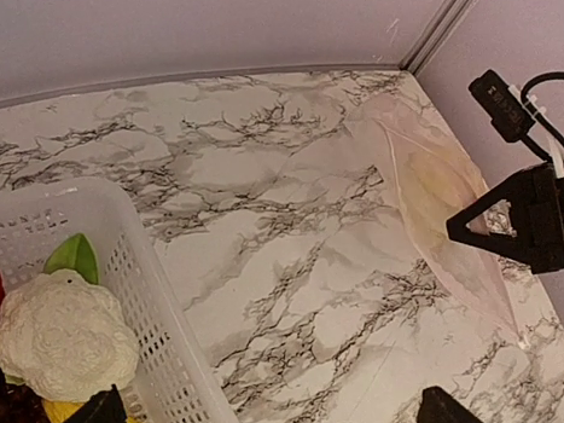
<question>Please say which is closer to the gripper's fingertips: the basket at (23,224) or the cauliflower.</question>
<answer>the cauliflower</answer>
<question>In the image, to move the green leaf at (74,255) to the cauliflower, is the direction down or up?</question>
<answer>down</answer>
<question>Would the fingertips overshoot the green leaf if the gripper advanced 10 cm? Write 1 for yes and 0 for no.</question>
<answer>0</answer>
<question>To avoid a collision with the green leaf, should the gripper sidestep left or right?</question>
<answer>right</answer>
